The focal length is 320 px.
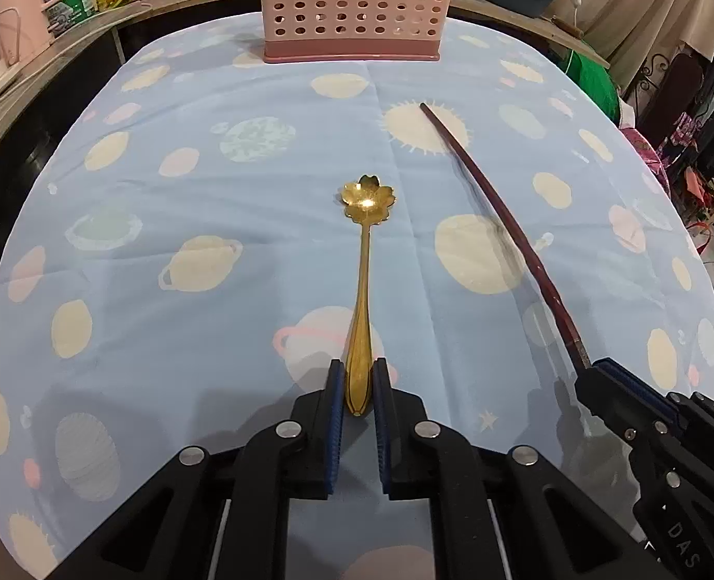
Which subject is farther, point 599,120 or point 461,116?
point 599,120

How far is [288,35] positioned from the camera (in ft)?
0.734

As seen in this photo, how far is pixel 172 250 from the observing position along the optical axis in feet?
0.485

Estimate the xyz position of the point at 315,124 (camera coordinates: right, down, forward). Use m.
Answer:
(-0.029, -0.114, 0.198)

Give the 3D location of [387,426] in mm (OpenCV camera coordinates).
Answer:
(9, 39, 84)

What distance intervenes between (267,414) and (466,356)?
3.53 inches

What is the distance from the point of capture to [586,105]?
0.288 meters

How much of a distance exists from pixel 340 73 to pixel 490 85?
0.499 feet

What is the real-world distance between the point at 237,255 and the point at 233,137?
9.8 centimetres

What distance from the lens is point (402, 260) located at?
155mm

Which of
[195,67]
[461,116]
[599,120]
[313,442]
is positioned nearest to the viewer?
[313,442]

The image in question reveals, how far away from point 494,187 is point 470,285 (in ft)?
0.256

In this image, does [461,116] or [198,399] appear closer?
[198,399]

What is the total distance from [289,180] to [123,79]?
324 mm

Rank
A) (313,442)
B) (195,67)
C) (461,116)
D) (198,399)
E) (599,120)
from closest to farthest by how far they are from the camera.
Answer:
(313,442)
(198,399)
(461,116)
(195,67)
(599,120)

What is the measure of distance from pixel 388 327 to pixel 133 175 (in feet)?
0.642

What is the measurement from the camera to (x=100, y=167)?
0.568 ft

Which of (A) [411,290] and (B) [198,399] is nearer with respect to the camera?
(B) [198,399]

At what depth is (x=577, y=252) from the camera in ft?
0.552

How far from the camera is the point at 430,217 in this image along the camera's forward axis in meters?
0.168

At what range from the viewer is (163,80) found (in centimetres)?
23.3

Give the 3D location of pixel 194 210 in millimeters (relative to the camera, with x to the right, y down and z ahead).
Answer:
(-92, -45, 160)

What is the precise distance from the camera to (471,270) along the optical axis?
0.156 meters
